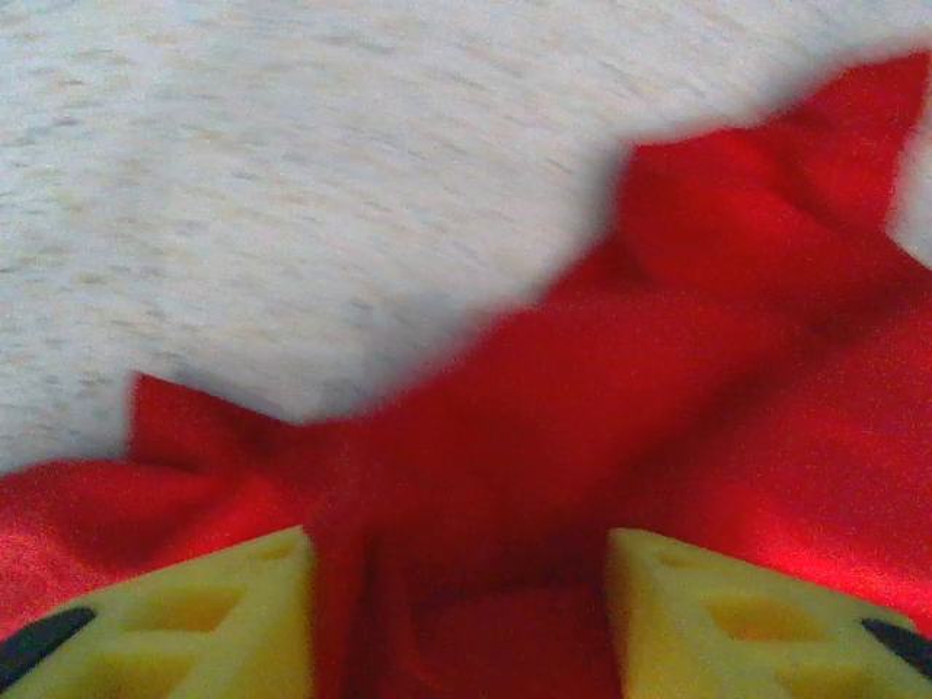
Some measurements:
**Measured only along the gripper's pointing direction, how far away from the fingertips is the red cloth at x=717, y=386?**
~4.6 centimeters

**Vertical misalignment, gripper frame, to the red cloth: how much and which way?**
0.6 centimeters up

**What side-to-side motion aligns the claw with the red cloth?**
5.6 centimeters to the right

